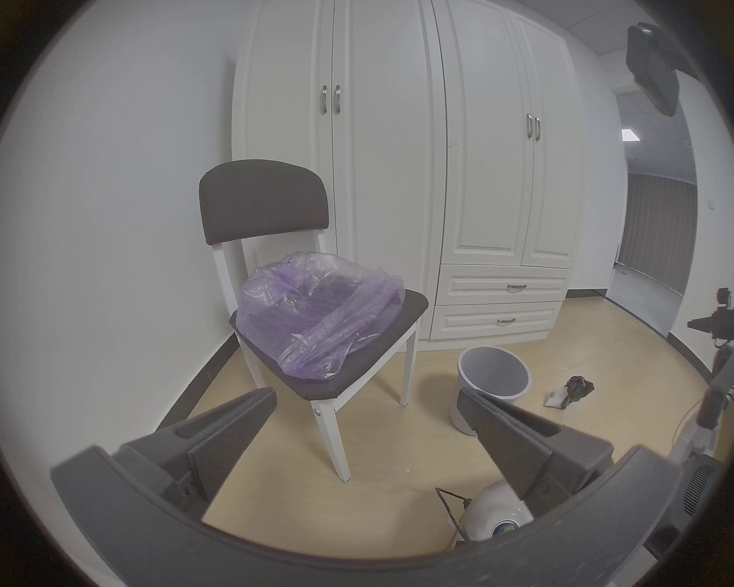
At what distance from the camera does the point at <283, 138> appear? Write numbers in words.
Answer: Fifty-five centimetres.
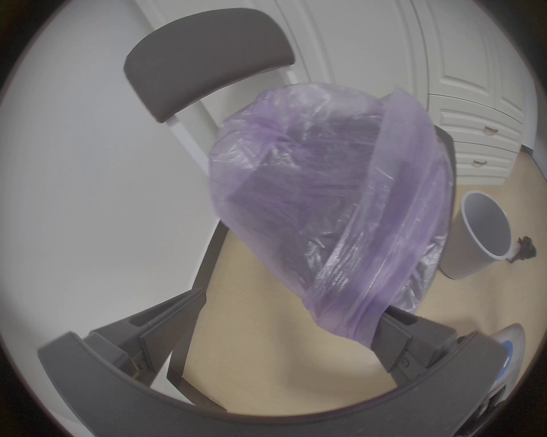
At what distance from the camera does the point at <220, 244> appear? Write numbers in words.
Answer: Eighty-one centimetres.
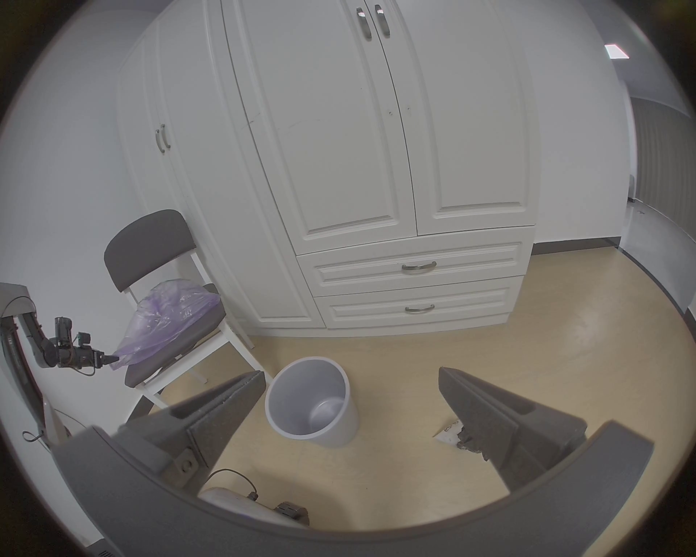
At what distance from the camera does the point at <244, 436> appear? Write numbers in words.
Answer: Fifty-two centimetres.
